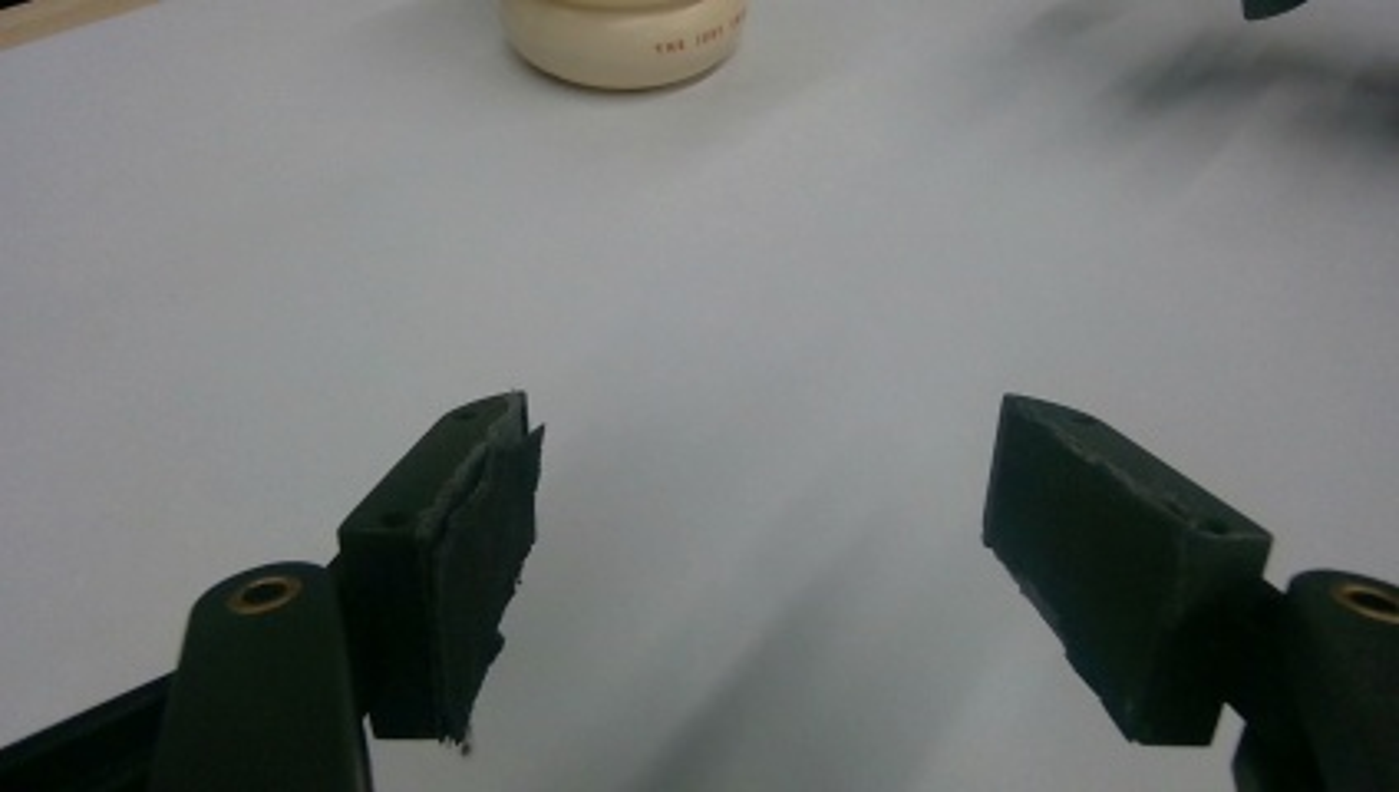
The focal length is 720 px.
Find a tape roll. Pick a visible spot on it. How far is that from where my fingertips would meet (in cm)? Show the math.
Where the fingertips would meet: pixel (760, 444), depth ≈ 11.4 cm
Tape roll: pixel (625, 44), depth ≈ 27.0 cm
Forward = object depth - fingertip depth = 27.0 - 11.4 = 15.6 cm
Right of the fingertips ≈ -3.8 cm
Down from the fingertips ≈ -14.1 cm
Distance = √(forward² + right² + down²) = √(15.6² + (-3.8)² + (-14.1)²) = 21.4 cm
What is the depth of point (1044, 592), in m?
0.089
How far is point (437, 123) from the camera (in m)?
0.275
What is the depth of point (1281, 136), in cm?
29.8
